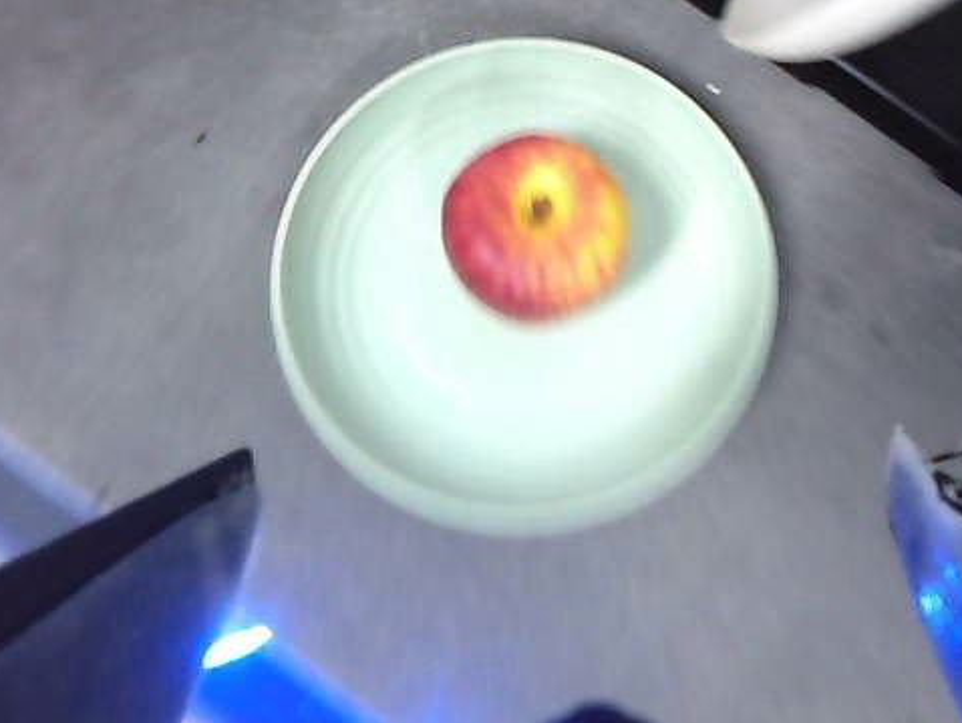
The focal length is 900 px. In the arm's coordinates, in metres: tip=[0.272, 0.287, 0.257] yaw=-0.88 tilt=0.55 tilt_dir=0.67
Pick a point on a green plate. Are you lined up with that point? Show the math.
Green plate: pixel (494, 423)
Spot straight below the gripper: (569, 468)
Error right in the picture ≈ -0.031 m
Error up in the picture ≈ 0.018 m
Picture right, in the arm's axes = (cos(yaw), sin(yaw)) = (cos(-0.88), sin(-0.88)) = (0.637, -0.771)
Picture up, in the arm's axes = (-sin(yaw), cos(yaw)) = (0.771, 0.637)
Move = error right × picture right + error up × picture up = -0.031 × (0.637, -0.771) + 0.018 × (0.771, 0.637) = (-0.006, 0.035) m
Goal = tip + move = (0.272, 0.287) + (-0.006, 0.035) = (0.266, 0.322) m
Distance to move = √((-0.006)² + 0.035²) = 0.036 m
Lined up (within 0.02 m)? 0.036 ≥ 0.02, so no
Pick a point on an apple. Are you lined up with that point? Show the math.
Apple: pixel (534, 212)
Spot straight below the gripper: (569, 468)
Error right in the picture ≈ -0.014 m
Error up in the picture ≈ 0.088 m
Picture right, in the arm's axes = (cos(yaw), sin(yaw)) = (cos(-0.88), sin(-0.88)) = (0.637, -0.771)
Picture up, in the arm's axes = (-sin(yaw), cos(yaw)) = (0.771, 0.637)
Move = error right × picture right + error up × picture up = -0.014 × (0.637, -0.771) + 0.088 × (0.771, 0.637) = (0.059, 0.067) m
Goal = tip + move = (0.272, 0.287) + (0.059, 0.067) = (0.331, 0.354) m
Distance to move = √(0.059² + 0.067²) = 0.089 m
Lined up (within 0.02 m)? 0.089 ≥ 0.02, so no
